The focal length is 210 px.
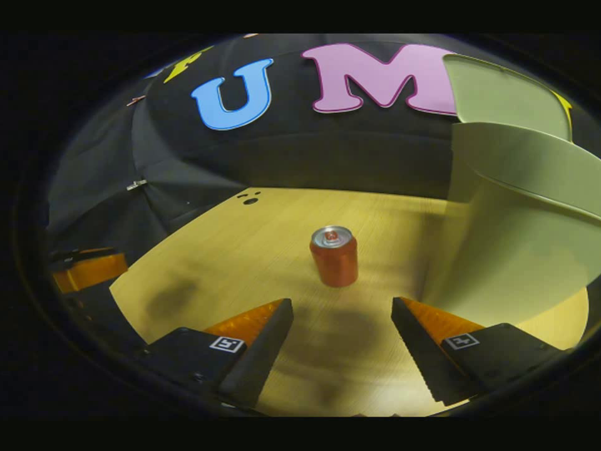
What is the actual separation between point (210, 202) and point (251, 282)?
0.67 metres

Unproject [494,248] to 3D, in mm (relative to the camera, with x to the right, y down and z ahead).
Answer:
(132, 17, 86)

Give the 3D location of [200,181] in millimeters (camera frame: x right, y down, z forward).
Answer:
(-493, -235, 851)

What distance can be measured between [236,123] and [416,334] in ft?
2.30

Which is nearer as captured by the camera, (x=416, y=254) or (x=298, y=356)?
(x=298, y=356)

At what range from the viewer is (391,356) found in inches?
7.56

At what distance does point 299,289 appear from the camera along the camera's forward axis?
1.155 ft

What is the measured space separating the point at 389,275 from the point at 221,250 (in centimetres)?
43.4

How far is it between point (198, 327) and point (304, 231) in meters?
0.37

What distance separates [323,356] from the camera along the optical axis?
0.23 meters

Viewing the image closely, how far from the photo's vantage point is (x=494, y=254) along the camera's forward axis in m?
0.09

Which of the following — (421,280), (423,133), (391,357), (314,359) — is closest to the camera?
(391,357)

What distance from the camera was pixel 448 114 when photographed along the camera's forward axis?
0.27 m

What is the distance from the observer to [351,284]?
1.085ft

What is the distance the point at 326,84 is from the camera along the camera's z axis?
35.1 cm

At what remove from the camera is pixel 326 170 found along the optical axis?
61.1 centimetres

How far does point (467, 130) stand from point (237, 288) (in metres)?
0.45

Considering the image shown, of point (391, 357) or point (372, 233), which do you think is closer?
point (391, 357)

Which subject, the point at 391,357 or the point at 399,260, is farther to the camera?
the point at 399,260

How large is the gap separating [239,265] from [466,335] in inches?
17.90

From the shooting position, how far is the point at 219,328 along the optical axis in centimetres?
9.8

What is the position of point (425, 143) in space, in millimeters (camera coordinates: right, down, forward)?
(289, -233, 368)

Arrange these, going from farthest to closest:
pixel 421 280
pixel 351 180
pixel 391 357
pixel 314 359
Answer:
pixel 351 180
pixel 421 280
pixel 314 359
pixel 391 357
